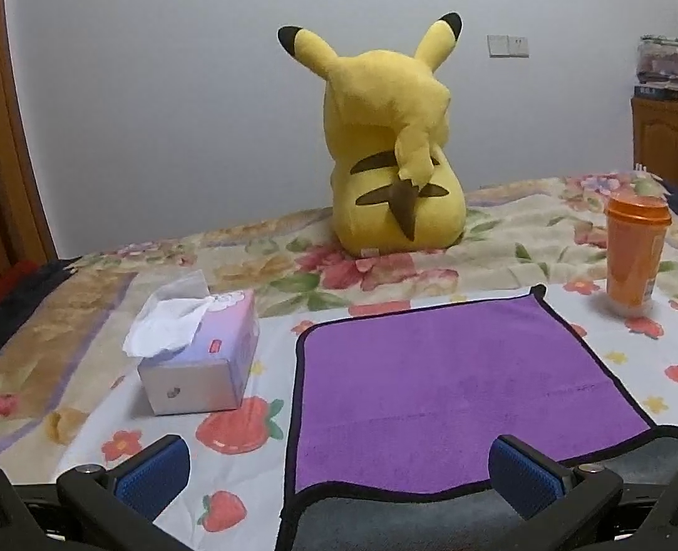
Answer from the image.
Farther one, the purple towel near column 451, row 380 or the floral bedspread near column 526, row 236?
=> the floral bedspread
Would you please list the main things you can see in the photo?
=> I can see a yellow plush toy, a tissue box, a purple cloth with a dark border, an orange cup with a lid, floral fabric and a wall switch panel.
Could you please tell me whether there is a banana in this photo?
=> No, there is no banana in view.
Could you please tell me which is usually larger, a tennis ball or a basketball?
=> A basketball is usually larger than a tennis ball.
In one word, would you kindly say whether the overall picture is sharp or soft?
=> Soft
